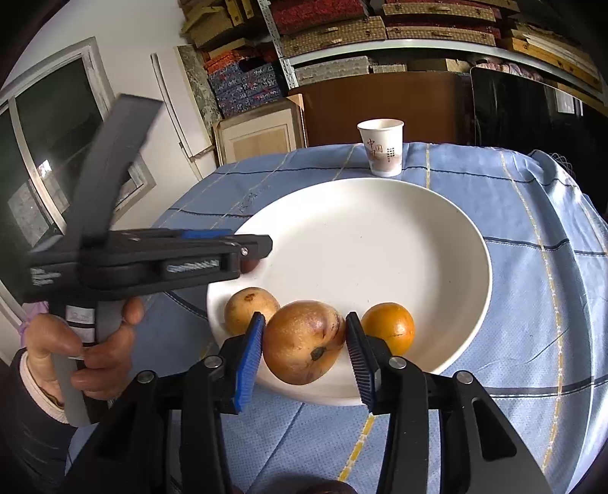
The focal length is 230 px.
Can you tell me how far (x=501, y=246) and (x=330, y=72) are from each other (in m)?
1.19

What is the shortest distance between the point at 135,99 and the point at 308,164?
0.40 m

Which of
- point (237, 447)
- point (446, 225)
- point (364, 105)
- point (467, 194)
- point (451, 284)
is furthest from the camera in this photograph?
point (364, 105)

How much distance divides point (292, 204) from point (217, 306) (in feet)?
0.51

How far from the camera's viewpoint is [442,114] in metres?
0.78

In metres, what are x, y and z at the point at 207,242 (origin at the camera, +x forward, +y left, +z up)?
(0.118, 0.053, 0.009)

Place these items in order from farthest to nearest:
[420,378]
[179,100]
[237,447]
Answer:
[179,100], [237,447], [420,378]

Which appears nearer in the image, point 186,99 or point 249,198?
point 249,198

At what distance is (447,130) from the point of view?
0.82 meters

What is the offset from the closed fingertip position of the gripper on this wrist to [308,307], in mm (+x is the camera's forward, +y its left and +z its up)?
(-18, 0, 13)

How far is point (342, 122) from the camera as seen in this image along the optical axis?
1034mm

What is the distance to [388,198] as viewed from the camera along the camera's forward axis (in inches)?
10.14

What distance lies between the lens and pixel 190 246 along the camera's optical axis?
0.10 m

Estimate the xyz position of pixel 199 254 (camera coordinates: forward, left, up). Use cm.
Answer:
(10.5, 5.1, 0.2)

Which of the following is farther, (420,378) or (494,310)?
(494,310)

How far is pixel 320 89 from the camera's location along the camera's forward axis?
3.161 feet

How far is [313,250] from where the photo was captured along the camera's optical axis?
9.89 inches

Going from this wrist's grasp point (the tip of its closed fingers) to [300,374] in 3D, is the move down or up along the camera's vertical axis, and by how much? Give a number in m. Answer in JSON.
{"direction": "down", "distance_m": 0.018}

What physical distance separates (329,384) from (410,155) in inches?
15.43

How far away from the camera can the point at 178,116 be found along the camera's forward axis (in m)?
1.09

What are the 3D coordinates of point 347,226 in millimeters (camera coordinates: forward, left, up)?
(263, -47, 38)

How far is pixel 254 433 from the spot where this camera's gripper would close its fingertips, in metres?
0.10

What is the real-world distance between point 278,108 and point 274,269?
1.19 meters

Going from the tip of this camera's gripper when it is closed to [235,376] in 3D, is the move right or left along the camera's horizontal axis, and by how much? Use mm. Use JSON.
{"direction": "left", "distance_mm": 24}

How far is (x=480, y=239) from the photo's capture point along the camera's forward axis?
0.16 meters

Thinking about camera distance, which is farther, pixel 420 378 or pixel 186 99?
pixel 186 99

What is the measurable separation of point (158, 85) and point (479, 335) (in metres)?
1.69
